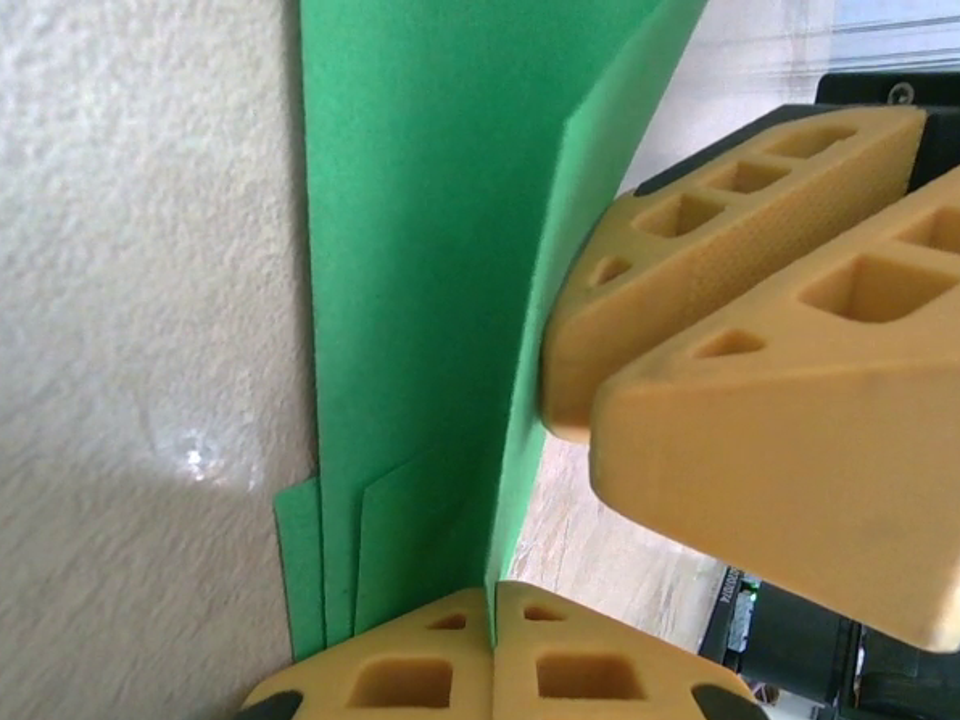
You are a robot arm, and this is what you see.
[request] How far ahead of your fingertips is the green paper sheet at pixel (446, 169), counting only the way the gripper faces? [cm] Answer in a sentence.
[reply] The fingertips would draw level with the green paper sheet at pixel (446, 169) after a forward move of 0.8cm.
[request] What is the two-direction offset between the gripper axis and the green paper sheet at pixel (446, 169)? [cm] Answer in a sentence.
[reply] The sideways and vertical offset from the gripper's axis to the green paper sheet at pixel (446, 169) is 0.5cm to the left and 6.2cm up.
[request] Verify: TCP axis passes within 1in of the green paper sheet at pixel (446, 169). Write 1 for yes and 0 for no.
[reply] 0
